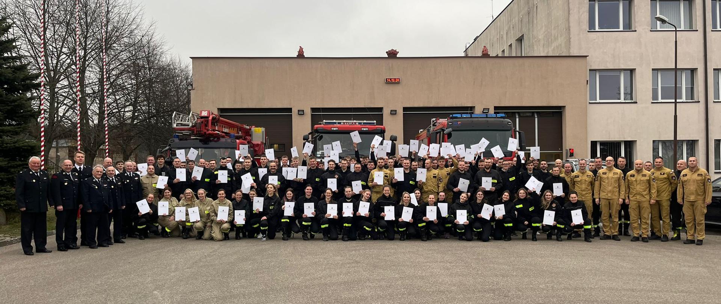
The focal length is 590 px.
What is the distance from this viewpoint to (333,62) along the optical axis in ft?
90.8

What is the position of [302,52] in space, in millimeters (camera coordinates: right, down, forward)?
(-2870, -4883, 28891)

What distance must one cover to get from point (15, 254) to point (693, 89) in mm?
29304

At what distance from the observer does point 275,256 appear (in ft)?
32.2

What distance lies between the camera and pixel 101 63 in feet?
99.7

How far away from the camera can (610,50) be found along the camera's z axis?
28.5 metres

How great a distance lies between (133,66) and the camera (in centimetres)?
3369

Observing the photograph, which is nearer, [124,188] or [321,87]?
[124,188]

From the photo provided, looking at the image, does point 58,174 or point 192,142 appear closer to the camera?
point 58,174

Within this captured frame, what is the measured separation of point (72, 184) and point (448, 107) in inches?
786

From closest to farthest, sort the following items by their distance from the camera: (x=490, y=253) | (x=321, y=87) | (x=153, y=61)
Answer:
1. (x=490, y=253)
2. (x=321, y=87)
3. (x=153, y=61)

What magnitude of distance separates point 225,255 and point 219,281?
2355mm

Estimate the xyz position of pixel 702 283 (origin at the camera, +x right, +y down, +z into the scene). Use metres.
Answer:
(4.52, 1.74, 7.77)

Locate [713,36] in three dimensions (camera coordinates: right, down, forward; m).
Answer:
(17.12, -5.62, 28.52)

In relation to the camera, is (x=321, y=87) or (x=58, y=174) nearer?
(x=58, y=174)

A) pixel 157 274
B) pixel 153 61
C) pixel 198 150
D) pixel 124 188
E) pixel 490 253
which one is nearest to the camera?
pixel 157 274

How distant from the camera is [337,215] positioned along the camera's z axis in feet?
41.0

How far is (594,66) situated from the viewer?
2850 cm

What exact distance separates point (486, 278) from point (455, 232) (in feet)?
17.1

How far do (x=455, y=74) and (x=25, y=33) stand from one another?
2042 centimetres

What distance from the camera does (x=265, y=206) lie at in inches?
500

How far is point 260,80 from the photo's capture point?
90.2 feet

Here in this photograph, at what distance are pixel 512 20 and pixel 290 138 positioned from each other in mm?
20578
